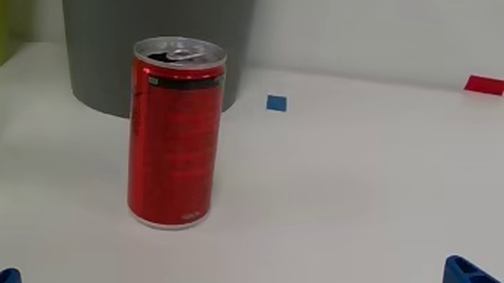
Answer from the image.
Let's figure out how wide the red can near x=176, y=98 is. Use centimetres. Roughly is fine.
Just about 5cm.
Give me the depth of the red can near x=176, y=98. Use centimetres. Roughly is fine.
31cm from the camera.
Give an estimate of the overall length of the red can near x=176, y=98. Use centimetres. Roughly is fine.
around 11cm
